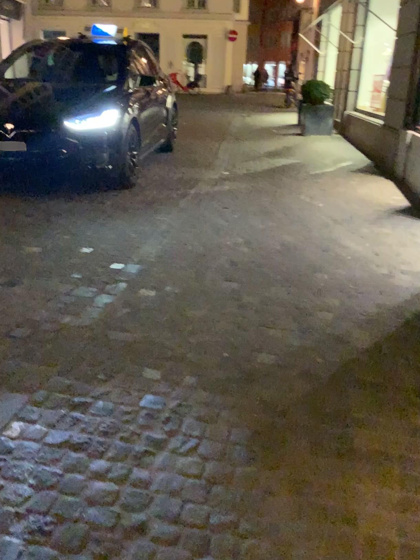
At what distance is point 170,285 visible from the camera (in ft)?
11.8

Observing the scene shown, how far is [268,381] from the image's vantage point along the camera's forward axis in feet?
8.43

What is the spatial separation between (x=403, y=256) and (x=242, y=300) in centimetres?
159

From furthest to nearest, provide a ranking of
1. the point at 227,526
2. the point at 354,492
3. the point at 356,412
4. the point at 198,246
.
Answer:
the point at 198,246, the point at 356,412, the point at 354,492, the point at 227,526

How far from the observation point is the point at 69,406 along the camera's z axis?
2307 millimetres

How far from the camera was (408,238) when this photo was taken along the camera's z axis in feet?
15.5

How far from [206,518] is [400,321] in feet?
6.15

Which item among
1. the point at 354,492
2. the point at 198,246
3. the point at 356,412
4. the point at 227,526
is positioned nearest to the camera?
the point at 227,526

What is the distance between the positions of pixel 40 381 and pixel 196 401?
72 centimetres

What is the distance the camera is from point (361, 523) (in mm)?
1761

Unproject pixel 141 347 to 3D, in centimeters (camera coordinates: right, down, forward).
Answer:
(-35, 35, 282)

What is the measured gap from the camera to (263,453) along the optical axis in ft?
6.82

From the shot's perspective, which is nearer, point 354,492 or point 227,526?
point 227,526

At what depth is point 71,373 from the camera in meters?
2.56

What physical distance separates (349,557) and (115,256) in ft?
9.34

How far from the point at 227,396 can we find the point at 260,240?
234 cm

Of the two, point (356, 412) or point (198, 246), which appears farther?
point (198, 246)

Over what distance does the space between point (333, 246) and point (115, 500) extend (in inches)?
123

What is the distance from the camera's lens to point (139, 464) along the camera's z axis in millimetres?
2008

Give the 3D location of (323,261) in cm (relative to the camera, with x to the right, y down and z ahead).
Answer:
(85, -14, 414)

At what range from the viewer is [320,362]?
8.99ft

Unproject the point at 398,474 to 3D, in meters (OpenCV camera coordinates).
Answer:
(0.68, 0.70, 1.98)
